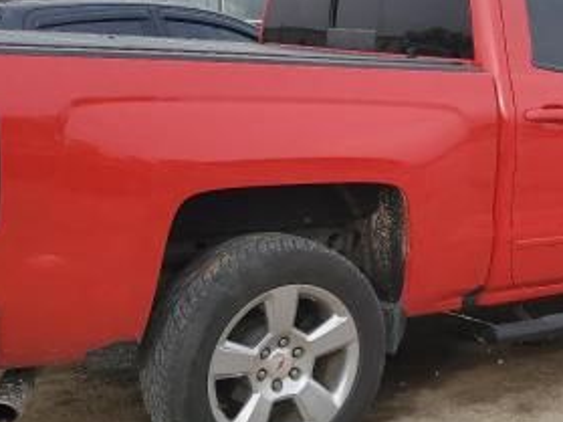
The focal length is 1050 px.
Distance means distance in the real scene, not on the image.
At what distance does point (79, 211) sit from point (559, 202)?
1.91m

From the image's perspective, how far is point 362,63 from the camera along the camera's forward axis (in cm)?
353

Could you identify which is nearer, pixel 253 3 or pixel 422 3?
pixel 422 3

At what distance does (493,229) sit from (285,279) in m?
0.92

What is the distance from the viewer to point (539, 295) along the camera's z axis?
4.17 meters

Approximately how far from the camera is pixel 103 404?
4.29 meters

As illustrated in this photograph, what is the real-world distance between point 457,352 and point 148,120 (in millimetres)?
2375

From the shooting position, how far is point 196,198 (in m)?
3.45

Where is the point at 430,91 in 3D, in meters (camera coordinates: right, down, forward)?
(0.52, -0.42, 3.64)

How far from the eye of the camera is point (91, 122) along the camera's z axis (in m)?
3.03

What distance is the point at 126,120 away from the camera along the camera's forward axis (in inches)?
121

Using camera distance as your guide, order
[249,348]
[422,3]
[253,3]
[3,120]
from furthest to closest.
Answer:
[253,3] → [422,3] → [249,348] → [3,120]

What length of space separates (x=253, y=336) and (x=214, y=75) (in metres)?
0.87

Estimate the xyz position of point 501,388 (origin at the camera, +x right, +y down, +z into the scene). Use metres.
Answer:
(0.94, 0.76, 4.42)

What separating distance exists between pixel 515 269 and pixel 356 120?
0.97m

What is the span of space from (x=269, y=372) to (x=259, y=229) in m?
0.51

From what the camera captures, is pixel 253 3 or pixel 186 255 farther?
pixel 253 3

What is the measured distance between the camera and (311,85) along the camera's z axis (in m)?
3.41

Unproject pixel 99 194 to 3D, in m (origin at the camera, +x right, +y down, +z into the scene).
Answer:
(-0.52, -0.05, 3.07)

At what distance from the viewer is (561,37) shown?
4.08m

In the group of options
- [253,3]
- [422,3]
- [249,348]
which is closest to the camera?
[249,348]

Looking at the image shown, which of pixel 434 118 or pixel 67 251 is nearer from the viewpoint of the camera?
pixel 67 251

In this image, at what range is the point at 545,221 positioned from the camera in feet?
13.1
